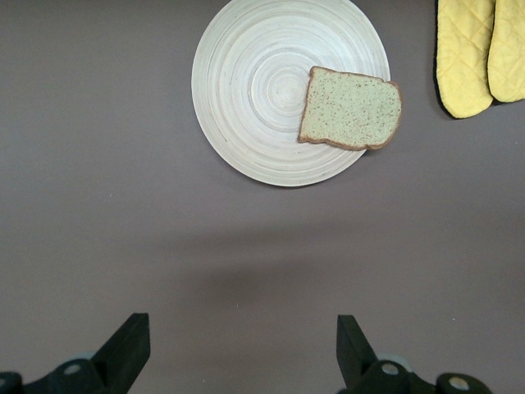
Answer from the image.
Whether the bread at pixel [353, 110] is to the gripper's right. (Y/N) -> Y.
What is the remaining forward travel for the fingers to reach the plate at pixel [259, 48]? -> Along the tool axis, the plate at pixel [259, 48] sits beyond the tool tip by 35.6 centimeters.
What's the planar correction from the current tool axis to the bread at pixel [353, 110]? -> The sideways and vertical offset from the gripper's axis to the bread at pixel [353, 110] is 14.2 centimeters right and 17.0 centimeters up.
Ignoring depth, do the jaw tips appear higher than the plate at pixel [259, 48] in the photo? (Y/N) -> N.
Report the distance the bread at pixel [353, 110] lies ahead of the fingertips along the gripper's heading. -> The axial distance from the jaws to the bread at pixel [353, 110] is 33.0 centimeters.
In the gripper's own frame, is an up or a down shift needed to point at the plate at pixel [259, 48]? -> To aim directly at the plate at pixel [259, 48], the end effector must shift, in its own frame, up.
